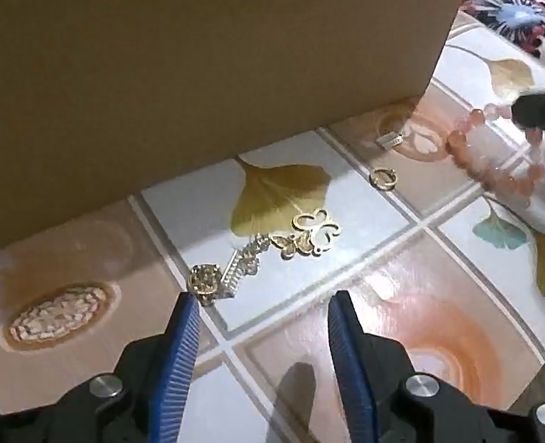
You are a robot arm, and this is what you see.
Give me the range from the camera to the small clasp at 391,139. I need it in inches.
8.6

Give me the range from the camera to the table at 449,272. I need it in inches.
6.7

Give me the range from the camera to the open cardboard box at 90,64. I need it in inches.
4.6

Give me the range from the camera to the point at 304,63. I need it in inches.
6.7

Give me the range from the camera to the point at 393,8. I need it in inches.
6.9

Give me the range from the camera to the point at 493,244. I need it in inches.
7.2

